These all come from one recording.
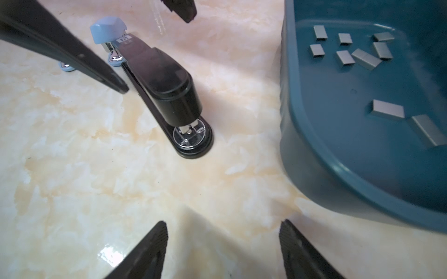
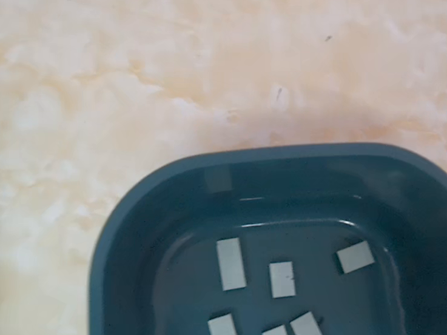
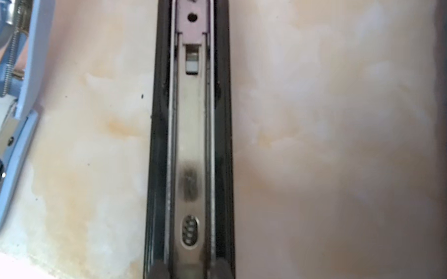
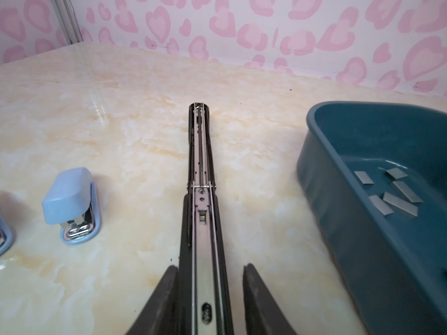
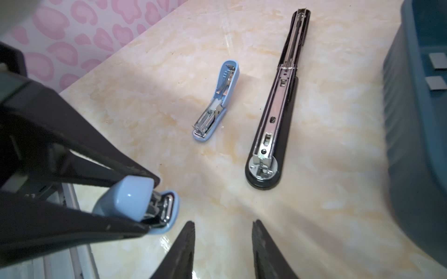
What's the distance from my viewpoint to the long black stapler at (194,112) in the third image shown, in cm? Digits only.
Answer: 11.6
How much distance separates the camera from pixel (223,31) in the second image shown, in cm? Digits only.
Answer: 26.8
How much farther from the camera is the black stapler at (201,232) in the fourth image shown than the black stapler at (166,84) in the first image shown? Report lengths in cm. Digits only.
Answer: 3.7
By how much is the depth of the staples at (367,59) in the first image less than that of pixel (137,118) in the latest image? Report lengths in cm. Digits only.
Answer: 10.8
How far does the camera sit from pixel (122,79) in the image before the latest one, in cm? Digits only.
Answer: 35.5
